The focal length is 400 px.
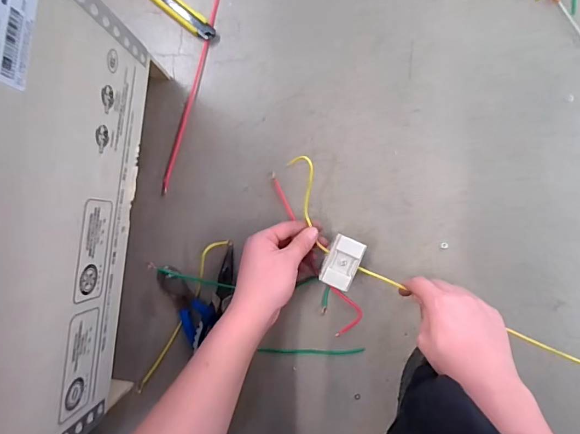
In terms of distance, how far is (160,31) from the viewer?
562 millimetres

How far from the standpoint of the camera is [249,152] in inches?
21.47

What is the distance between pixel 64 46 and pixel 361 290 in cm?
42.1

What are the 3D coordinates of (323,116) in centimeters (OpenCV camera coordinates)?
(4.6, -13.9, 54.3)

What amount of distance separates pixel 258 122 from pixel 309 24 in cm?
15.4

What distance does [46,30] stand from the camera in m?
0.302

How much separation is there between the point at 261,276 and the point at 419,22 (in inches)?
16.00

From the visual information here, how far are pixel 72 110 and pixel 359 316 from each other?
402mm

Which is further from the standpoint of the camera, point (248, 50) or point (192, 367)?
point (248, 50)

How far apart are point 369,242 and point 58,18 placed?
1.332ft

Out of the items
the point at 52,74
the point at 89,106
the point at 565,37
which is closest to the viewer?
the point at 52,74

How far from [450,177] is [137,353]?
1.602ft

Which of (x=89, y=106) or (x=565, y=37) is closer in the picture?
(x=89, y=106)

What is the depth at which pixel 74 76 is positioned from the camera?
34.1cm

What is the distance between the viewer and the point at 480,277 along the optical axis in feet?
1.697

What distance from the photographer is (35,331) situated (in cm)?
33.4

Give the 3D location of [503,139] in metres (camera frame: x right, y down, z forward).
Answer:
(0.291, -0.106, 0.524)

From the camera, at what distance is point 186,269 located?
0.553m

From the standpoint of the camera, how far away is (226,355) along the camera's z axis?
1.290 ft

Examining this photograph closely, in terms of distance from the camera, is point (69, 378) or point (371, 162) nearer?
point (69, 378)

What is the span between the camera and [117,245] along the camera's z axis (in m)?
0.449

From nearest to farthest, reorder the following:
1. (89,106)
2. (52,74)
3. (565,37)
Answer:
1. (52,74)
2. (89,106)
3. (565,37)

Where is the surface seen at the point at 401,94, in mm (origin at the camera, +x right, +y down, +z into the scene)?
(153, -168, 533)
